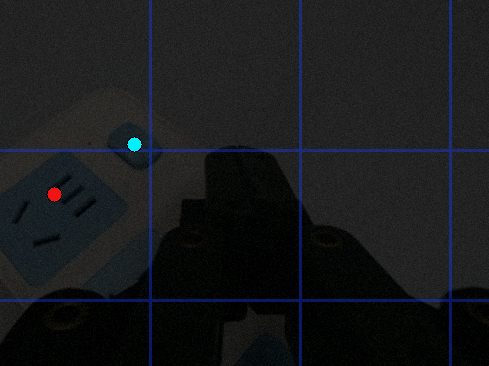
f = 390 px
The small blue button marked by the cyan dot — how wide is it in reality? approximately 1.1 cm
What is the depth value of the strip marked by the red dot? approximately 11.8 cm
